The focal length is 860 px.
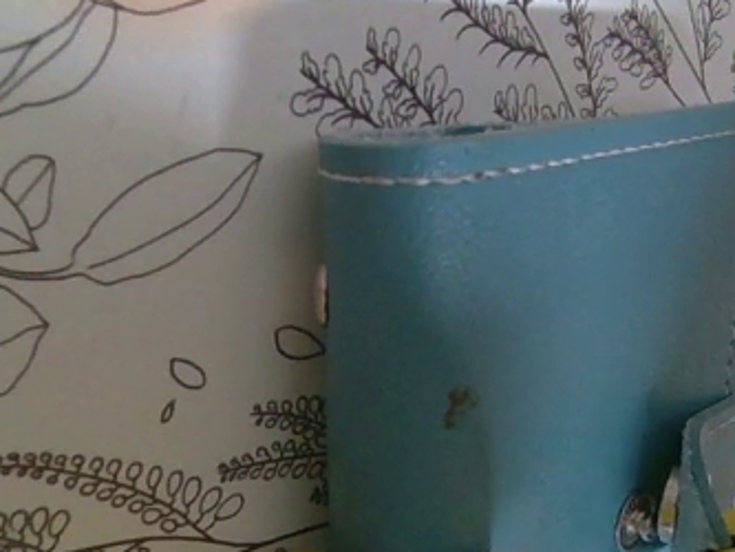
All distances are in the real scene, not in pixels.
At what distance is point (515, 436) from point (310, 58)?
0.143ft

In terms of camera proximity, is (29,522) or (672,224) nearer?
(29,522)

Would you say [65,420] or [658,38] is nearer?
[65,420]

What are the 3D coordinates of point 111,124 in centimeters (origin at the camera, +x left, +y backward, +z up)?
(2.2, -7.4, 1.3)

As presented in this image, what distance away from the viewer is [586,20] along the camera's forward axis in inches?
4.48

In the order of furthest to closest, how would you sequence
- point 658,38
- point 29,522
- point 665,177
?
point 658,38 → point 665,177 → point 29,522

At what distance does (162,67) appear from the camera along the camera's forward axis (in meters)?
0.08

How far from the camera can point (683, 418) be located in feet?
0.37

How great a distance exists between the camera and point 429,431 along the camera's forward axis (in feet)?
0.26

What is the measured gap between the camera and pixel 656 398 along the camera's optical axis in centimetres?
10.6

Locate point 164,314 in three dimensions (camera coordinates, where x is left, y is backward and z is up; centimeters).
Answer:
(1.9, -8.0, -0.4)

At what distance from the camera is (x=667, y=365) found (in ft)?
0.35

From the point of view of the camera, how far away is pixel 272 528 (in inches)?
3.67

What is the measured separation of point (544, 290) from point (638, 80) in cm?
5.3

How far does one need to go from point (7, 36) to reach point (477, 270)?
0.04 meters

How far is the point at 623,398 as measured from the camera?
101 mm

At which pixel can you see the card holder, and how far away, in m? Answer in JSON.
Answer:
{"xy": [539, 325], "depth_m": 0.087}
